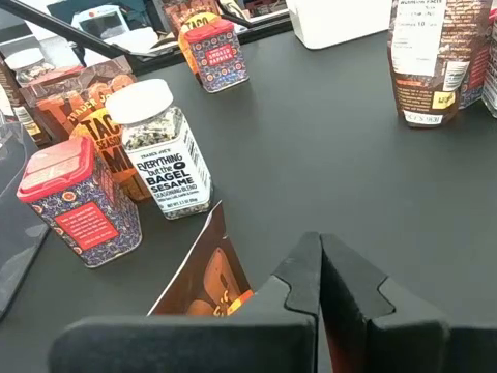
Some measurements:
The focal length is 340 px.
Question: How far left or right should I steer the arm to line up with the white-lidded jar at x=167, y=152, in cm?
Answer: left 10

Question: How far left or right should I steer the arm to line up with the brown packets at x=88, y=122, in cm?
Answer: left 17

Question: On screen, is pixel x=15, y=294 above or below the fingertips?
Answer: Below

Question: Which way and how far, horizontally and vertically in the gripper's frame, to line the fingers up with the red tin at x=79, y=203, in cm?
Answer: left 15; down 4

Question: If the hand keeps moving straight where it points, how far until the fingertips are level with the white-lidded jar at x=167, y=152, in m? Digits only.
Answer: 0.14

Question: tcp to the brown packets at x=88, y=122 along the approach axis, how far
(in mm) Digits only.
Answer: 175

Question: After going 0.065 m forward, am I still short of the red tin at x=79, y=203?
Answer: Yes

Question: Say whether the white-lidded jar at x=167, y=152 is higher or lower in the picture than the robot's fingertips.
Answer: Higher

